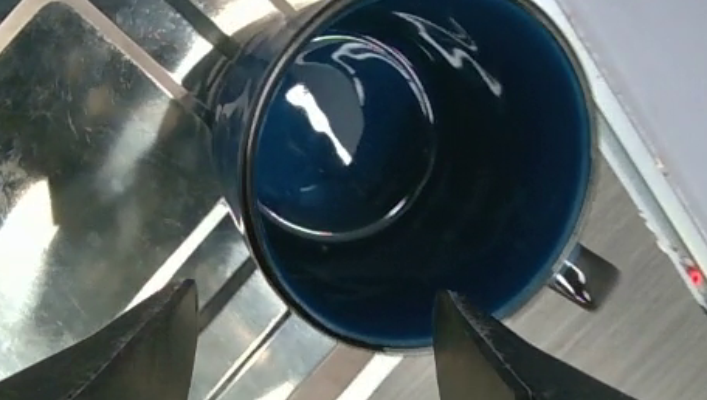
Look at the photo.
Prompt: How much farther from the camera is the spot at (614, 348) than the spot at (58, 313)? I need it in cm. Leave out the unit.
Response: 7.7

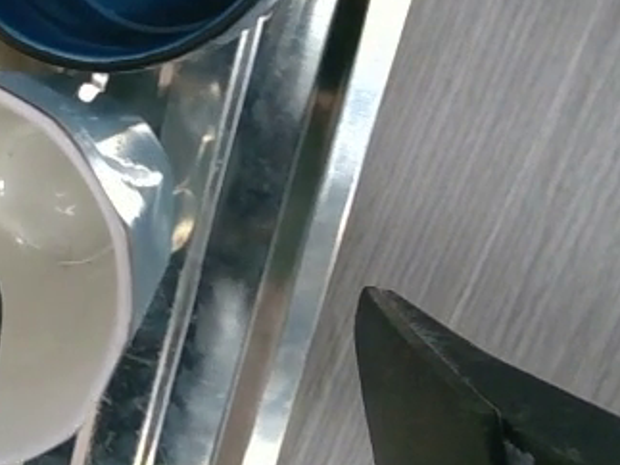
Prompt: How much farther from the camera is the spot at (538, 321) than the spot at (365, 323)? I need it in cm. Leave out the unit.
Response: 13.2

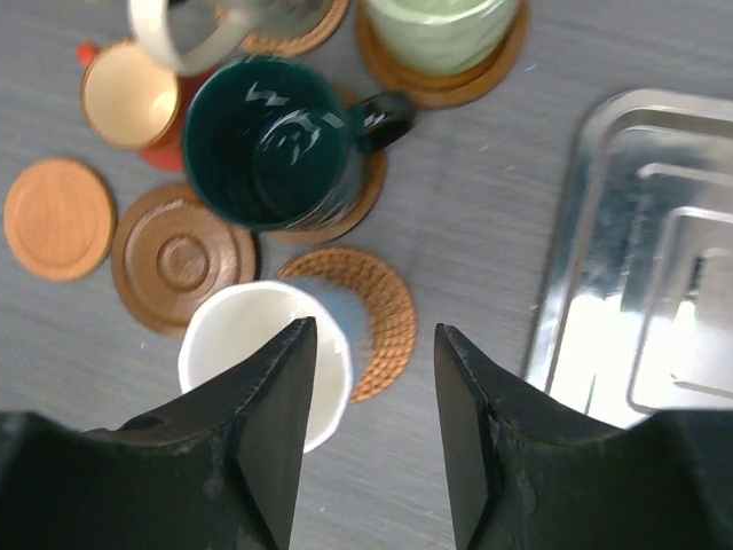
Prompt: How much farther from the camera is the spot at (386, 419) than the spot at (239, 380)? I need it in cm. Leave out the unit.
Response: 24.4

